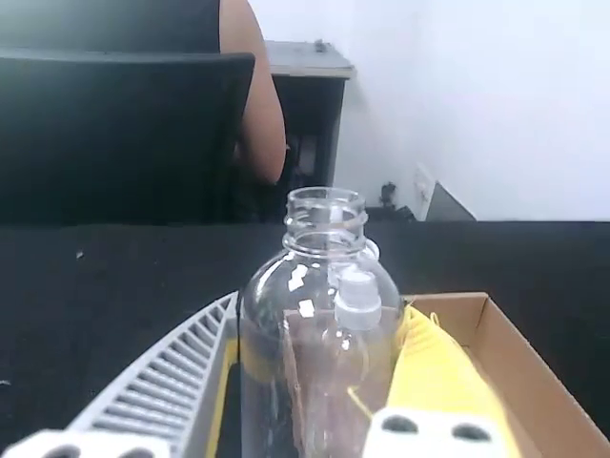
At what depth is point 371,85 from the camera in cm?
180.0

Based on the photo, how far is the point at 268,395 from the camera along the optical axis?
0.112m

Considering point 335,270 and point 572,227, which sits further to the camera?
point 572,227

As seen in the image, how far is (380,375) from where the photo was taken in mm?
104

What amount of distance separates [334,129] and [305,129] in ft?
0.406

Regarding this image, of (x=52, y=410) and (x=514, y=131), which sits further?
(x=514, y=131)

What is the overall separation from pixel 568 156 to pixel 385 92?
0.893 meters

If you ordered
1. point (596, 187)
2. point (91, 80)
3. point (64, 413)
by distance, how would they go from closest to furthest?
point (64, 413), point (91, 80), point (596, 187)

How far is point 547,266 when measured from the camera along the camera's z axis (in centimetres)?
48.6

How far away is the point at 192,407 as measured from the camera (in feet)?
0.281

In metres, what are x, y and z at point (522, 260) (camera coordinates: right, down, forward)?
(0.258, 0.043, 0.493)

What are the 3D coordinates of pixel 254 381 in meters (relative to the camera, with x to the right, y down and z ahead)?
(-0.010, 0.042, 0.115)

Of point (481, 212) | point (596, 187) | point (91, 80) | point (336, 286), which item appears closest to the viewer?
point (336, 286)

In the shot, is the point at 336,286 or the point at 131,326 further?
the point at 131,326

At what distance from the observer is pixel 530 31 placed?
1.161m

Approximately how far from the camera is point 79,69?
1.760ft

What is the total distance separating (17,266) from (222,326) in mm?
404

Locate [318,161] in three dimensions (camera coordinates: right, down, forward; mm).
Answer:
(110, -274, 1946)

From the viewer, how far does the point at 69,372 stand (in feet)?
1.047

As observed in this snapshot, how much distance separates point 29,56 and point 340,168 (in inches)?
60.08

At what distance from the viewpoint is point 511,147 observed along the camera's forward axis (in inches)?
48.75

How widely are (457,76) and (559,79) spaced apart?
479 mm

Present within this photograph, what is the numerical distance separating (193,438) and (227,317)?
36mm
